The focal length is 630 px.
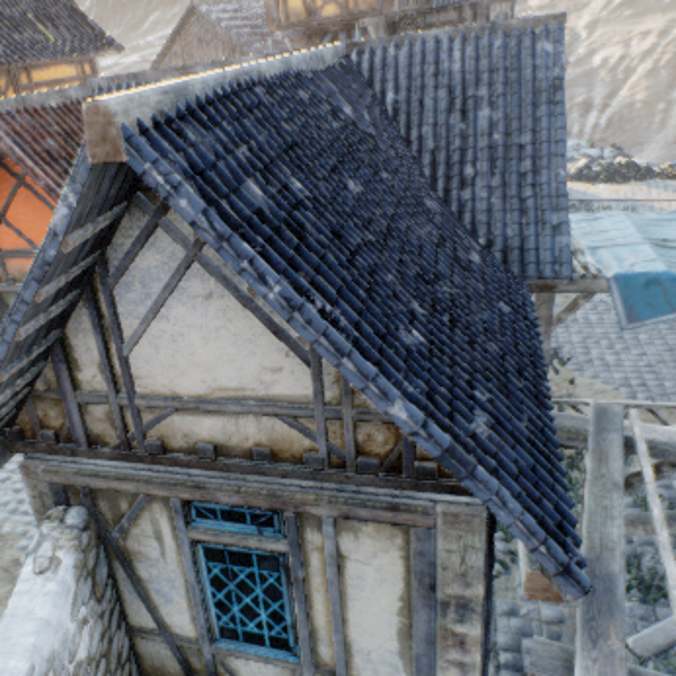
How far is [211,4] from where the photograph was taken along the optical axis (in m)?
30.1

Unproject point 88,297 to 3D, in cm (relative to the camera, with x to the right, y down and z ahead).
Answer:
(-197, -32, 466)

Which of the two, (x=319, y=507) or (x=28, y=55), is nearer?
(x=319, y=507)

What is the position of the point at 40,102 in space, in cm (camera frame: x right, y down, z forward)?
(-477, -378, 930)

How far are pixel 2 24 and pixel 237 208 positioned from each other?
13.8 meters

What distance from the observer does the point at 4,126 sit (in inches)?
328

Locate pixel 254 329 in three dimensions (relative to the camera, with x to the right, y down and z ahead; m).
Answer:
(-0.63, -0.07, 4.58)

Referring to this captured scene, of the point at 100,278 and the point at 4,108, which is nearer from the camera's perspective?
the point at 100,278

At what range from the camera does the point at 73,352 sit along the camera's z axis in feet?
16.3

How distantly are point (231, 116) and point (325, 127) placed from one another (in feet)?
6.51

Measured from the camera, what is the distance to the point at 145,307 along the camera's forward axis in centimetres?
465

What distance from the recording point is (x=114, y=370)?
4.97 m

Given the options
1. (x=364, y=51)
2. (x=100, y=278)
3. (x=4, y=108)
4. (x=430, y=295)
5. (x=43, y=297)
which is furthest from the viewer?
(x=364, y=51)

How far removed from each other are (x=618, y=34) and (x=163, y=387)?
7956 centimetres

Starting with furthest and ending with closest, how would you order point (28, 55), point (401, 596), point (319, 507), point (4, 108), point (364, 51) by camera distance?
point (28, 55)
point (364, 51)
point (4, 108)
point (401, 596)
point (319, 507)

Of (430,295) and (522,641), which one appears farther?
(522,641)

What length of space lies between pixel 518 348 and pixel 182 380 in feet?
10.8

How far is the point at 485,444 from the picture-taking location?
4214 mm

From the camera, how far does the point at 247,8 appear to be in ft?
107

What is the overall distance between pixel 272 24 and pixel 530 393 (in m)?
17.5

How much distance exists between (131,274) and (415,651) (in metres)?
3.85

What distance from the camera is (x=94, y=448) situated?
5.36 m

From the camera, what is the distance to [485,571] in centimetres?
524
